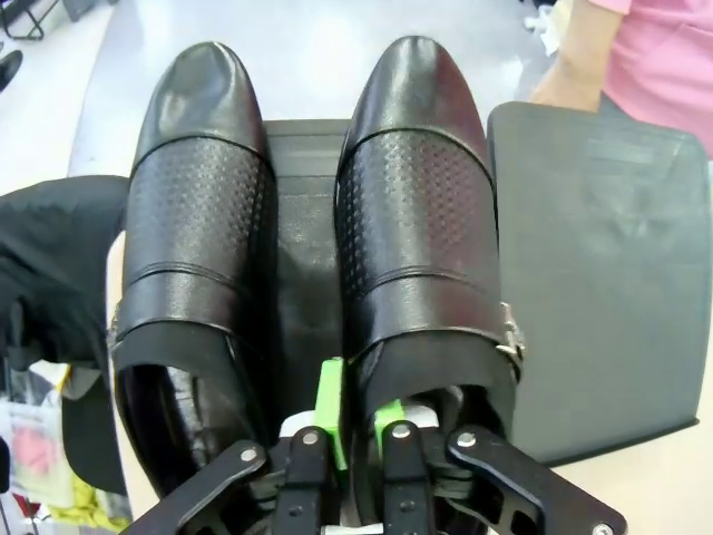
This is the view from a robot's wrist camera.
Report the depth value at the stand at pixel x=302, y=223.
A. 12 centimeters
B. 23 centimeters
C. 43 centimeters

B.

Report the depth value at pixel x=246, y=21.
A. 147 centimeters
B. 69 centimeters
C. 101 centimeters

A.

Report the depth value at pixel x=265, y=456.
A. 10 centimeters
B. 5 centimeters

A.

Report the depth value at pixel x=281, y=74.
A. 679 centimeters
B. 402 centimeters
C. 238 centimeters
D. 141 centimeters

D.

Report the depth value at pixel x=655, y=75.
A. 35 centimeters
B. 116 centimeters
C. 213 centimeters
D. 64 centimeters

A.

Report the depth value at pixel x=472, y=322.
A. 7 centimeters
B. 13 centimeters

B.

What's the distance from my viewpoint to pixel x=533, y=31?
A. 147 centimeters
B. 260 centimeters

A.

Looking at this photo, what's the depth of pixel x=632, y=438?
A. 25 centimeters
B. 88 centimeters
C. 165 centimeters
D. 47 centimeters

A.

